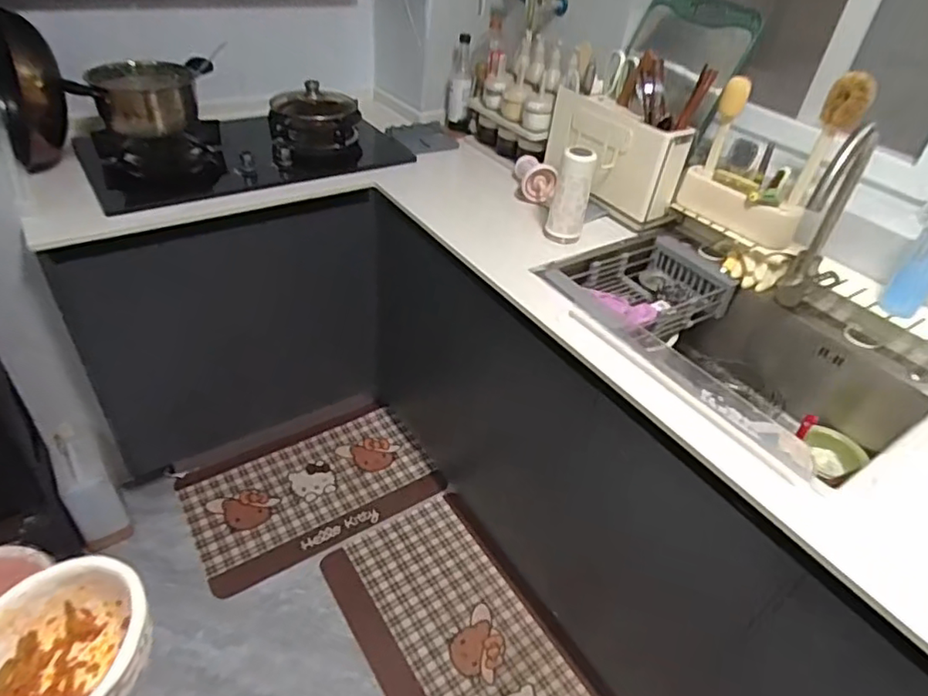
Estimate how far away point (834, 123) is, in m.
1.11
